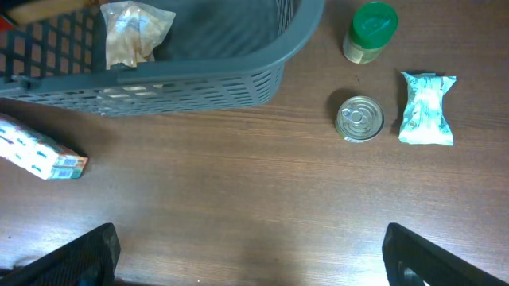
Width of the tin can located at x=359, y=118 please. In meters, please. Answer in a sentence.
Measured across, the tin can located at x=359, y=118 comes to 0.076 m.
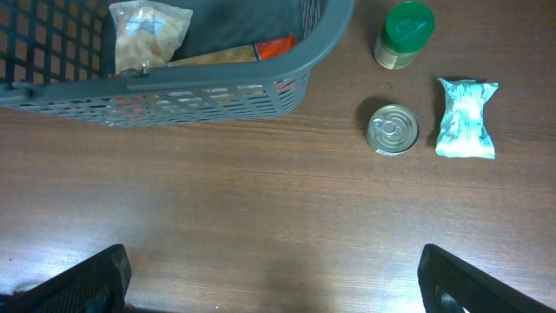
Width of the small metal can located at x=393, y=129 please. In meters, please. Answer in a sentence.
Measured across, the small metal can located at x=393, y=129 comes to 0.075 m.
